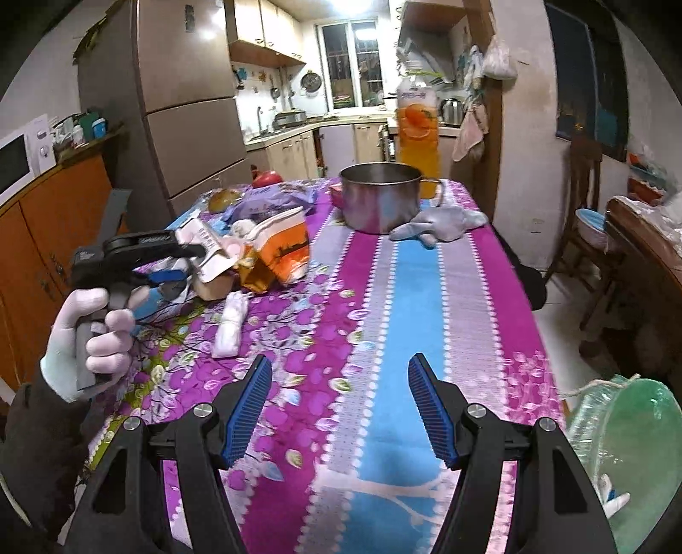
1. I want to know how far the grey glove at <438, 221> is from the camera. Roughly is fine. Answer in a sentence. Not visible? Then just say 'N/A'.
Looking through the camera, the grey glove at <438, 221> is about 355 millimetres away.
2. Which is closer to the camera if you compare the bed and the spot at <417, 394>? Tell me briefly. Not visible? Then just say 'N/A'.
N/A
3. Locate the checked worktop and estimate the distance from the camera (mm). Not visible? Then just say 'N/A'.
N/A
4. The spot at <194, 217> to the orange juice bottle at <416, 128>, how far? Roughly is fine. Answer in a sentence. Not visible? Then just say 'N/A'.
The real-world distance between the spot at <194, 217> and the orange juice bottle at <416, 128> is approximately 410 millimetres.
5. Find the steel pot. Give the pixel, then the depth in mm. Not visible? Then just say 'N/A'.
<379, 200>, 358 millimetres
